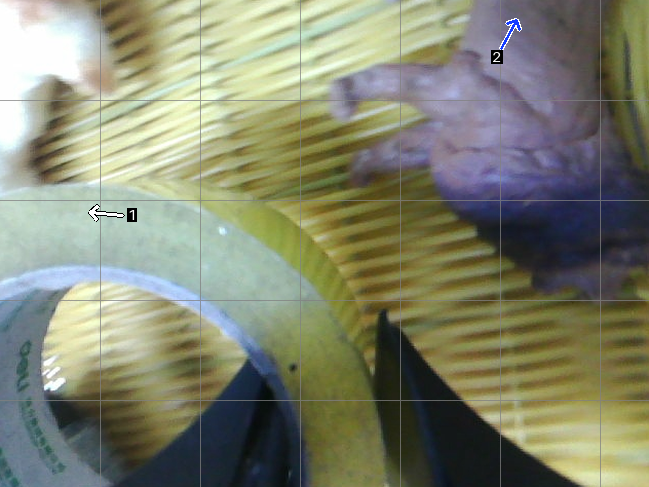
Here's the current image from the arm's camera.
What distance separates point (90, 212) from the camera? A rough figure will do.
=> 3 inches
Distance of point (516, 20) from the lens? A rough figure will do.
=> 4 inches
